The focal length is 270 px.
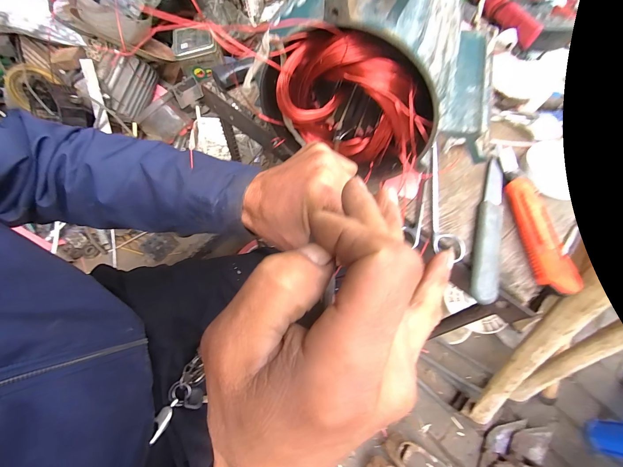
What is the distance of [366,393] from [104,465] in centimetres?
28.8

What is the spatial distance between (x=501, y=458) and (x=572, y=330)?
781 mm

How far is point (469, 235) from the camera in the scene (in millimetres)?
302

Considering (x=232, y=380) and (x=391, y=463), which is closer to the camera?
(x=232, y=380)

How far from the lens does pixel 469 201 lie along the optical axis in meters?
0.326

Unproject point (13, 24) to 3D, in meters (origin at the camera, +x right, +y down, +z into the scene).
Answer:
(-0.804, -0.565, 0.735)

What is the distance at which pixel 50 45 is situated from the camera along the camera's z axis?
816 millimetres

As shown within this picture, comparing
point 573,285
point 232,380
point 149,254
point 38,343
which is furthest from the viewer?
point 149,254

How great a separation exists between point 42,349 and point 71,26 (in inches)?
38.40

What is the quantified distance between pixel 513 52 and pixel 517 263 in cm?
32.5

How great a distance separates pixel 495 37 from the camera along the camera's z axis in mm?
386

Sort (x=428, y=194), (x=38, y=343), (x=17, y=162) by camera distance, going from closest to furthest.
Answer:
(x=38, y=343) < (x=17, y=162) < (x=428, y=194)

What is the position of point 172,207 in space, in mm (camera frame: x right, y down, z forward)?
(-122, -23, 239)

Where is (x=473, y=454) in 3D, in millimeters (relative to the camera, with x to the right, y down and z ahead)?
(523, 713, 879)

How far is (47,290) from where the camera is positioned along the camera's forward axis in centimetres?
23.9

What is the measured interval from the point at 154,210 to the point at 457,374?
110.7 centimetres

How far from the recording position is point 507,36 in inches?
14.93

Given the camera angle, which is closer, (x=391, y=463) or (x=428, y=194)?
(x=428, y=194)

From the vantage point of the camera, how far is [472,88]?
0.851ft

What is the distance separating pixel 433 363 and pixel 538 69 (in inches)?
36.57

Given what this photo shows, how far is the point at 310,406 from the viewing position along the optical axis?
0.081 meters

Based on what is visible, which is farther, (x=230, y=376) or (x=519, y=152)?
(x=519, y=152)

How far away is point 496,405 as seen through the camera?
0.691m
